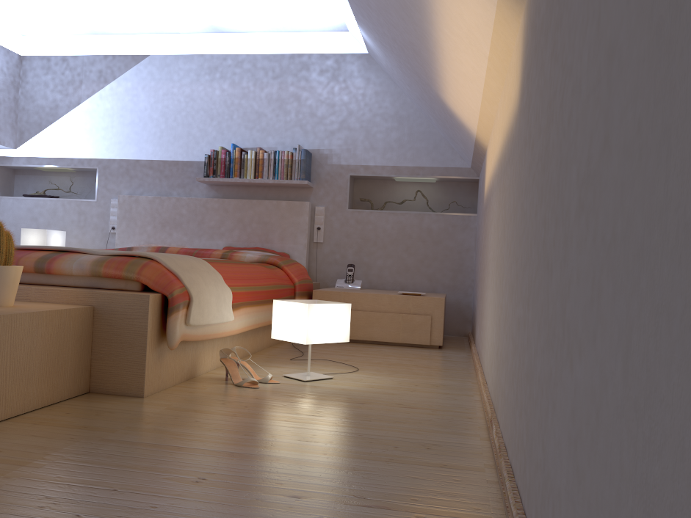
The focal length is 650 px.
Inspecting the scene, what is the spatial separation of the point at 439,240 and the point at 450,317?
60 cm

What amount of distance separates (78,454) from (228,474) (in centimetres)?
39

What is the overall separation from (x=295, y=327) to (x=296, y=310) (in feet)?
0.23

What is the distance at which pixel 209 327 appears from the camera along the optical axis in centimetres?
266

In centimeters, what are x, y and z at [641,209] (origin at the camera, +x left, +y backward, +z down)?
(-25, -56, -4)

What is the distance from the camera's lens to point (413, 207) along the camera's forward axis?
5.43 meters

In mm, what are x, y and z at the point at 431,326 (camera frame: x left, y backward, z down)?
(-546, -4153, 428)

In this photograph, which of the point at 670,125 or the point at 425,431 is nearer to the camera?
the point at 670,125

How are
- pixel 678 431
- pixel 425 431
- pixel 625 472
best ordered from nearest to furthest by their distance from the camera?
pixel 678 431 → pixel 625 472 → pixel 425 431

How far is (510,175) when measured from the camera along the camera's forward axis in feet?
6.54

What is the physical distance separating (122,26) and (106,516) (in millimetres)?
5013

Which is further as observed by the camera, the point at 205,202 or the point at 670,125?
the point at 205,202

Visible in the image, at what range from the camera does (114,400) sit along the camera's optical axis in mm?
2168

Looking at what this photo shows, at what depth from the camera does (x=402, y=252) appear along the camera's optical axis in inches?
202

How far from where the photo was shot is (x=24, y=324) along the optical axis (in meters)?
1.91

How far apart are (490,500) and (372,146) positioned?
4030 mm

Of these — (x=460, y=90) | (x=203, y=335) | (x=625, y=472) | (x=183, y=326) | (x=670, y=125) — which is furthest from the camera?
(x=460, y=90)

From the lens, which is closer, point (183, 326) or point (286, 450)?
point (286, 450)

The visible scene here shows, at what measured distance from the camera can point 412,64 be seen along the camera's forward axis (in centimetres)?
394

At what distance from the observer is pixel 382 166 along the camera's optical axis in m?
5.17

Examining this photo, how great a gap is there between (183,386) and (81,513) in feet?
4.18

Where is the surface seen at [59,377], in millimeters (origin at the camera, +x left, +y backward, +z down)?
(929, -2093, 385)

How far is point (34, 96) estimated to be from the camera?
18.7 ft
